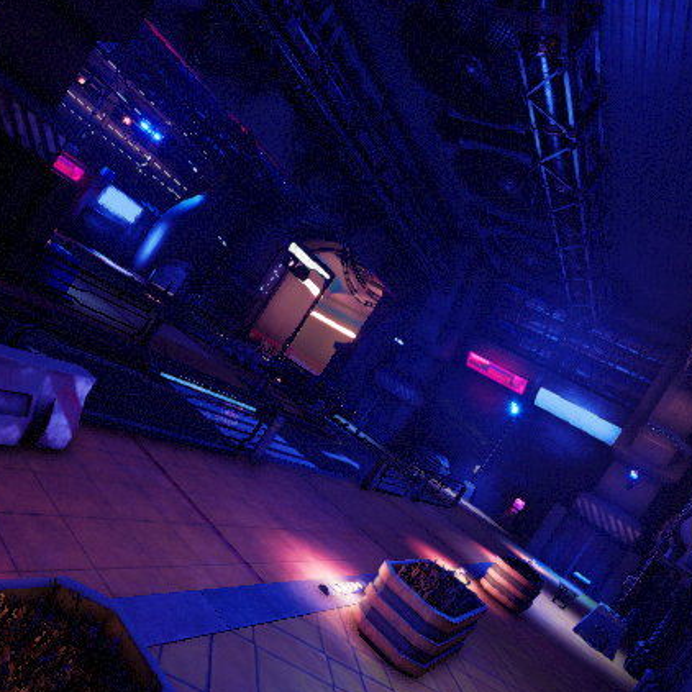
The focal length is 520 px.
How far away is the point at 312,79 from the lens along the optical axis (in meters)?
16.9

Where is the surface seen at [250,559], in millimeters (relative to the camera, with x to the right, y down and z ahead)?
(-1181, 2594, 6184)

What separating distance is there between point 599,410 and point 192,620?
29.1 meters

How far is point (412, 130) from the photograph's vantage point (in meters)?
23.1

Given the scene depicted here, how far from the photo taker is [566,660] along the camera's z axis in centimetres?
1132

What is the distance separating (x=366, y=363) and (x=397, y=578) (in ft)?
88.7

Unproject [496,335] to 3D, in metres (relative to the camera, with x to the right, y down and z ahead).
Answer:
(9.01, -0.59, 33.40)

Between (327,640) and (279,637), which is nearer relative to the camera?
(279,637)

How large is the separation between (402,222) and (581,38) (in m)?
13.5

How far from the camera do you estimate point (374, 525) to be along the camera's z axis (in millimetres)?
11749

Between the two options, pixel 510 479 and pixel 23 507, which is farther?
pixel 510 479

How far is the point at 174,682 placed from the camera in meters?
3.59

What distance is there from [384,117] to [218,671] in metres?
22.3

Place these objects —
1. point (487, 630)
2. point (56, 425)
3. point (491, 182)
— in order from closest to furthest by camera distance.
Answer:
point (56, 425)
point (487, 630)
point (491, 182)

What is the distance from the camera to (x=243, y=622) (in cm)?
482

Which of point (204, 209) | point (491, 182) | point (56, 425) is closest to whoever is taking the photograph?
point (56, 425)

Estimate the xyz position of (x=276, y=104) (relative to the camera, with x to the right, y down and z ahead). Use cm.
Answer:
(-287, -959, 2095)

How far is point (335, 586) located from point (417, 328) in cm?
2655

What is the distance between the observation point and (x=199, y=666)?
3907 millimetres

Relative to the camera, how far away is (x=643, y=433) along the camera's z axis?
25.8 m

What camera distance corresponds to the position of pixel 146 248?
39.9m

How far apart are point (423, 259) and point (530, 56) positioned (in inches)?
585

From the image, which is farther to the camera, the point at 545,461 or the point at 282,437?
the point at 545,461
